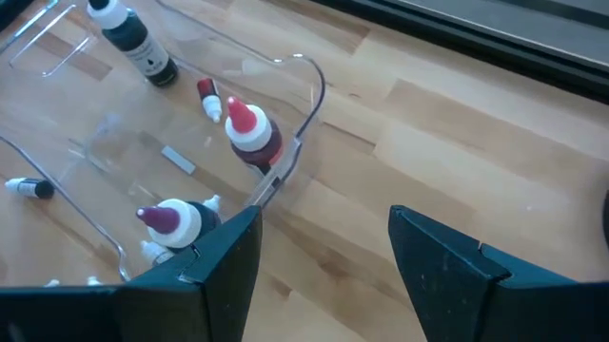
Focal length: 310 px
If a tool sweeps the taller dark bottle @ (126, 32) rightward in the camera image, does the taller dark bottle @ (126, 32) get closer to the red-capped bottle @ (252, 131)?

yes

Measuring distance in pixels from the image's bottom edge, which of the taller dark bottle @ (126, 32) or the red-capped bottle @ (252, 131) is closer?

the red-capped bottle

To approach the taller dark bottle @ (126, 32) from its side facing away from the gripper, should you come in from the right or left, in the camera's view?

left

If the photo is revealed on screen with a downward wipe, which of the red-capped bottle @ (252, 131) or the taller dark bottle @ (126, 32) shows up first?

the taller dark bottle

